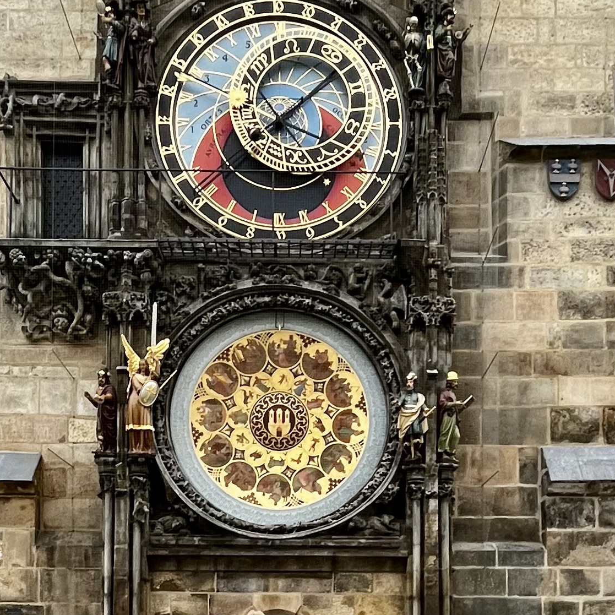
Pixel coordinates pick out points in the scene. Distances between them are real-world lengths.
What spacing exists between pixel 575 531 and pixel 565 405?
112 cm

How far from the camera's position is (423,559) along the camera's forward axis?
11.8 m

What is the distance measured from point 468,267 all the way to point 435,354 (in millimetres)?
958

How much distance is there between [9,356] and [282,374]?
7.81 ft

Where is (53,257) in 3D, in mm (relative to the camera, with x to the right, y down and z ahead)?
(-2148, -419, 11983)

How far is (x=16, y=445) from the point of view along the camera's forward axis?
1222 centimetres

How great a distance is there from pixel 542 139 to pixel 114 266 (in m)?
3.94

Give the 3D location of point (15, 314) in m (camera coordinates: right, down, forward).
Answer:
(-2.53, 0.06, 12.28)

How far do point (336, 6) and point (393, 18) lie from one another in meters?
0.52

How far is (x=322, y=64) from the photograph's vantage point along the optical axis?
12.5 metres

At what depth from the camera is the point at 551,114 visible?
1276cm

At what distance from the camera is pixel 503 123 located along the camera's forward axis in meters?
12.8

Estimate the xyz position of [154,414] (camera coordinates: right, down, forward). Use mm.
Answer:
(-1279, 895, 11891)

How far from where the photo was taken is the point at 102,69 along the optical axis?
40.2 feet

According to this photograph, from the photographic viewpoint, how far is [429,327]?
12041 millimetres

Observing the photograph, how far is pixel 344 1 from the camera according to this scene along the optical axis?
12.5m

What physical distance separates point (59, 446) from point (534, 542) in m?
4.14

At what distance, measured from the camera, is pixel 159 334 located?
1201 centimetres
